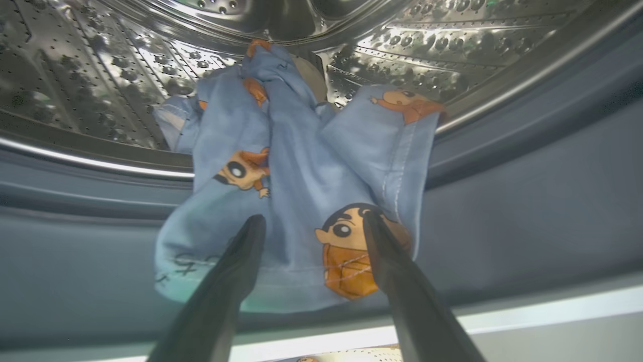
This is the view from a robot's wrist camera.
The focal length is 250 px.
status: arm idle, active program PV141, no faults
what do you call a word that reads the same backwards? It's called a palindrome.
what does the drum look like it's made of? It looks like perforated, shiny metal, probably stainless steel.
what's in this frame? A gripper is reaching toward a piece of blue cartoon-print fabric at the opening of a metal washer or dryer drum.
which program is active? The active program is PV141.
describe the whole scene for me The camera looks into a laundry machine with a shiny perforated drum and a grey rim around the opening. A crumpled blue cloth with cartoon faces hangs out of the drum over that rim. Two dark, blurry gripper fingers come in from the bottom of the view.
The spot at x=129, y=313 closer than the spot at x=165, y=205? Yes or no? Yes.
